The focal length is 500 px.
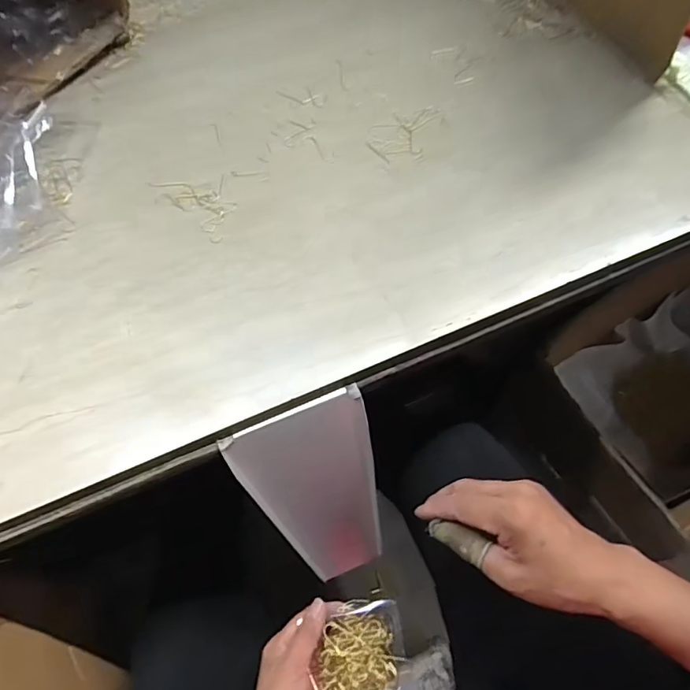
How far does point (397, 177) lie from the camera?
0.487 meters

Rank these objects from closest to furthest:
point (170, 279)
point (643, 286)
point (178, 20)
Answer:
point (170, 279) < point (178, 20) < point (643, 286)

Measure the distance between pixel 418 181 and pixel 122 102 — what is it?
352 millimetres

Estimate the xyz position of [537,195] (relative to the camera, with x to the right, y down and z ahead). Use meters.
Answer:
(0.185, -0.143, 0.476)

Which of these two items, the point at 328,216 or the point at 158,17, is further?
the point at 158,17

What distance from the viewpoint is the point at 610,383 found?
108.9 cm

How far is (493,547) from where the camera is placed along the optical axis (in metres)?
0.340

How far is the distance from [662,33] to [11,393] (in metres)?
0.691

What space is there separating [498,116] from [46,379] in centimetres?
49.8

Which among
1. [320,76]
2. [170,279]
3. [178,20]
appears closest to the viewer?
[170,279]

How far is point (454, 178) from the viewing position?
1.576ft

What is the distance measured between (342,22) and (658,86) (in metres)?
0.365

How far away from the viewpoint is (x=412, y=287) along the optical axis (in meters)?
0.428

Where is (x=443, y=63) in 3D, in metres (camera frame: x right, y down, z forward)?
(0.112, -0.320, 0.562)

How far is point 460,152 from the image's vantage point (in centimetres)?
49.5

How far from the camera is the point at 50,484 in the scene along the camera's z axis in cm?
37.1

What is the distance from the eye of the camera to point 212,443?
390 mm

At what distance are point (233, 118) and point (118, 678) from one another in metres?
0.599

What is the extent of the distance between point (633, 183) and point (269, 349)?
0.380 metres

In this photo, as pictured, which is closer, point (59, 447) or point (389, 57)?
point (59, 447)

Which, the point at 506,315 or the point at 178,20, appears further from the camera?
the point at 178,20

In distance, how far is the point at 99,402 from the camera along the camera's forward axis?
401mm

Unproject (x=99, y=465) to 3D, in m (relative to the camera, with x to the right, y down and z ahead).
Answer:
(-0.187, 0.092, 0.378)
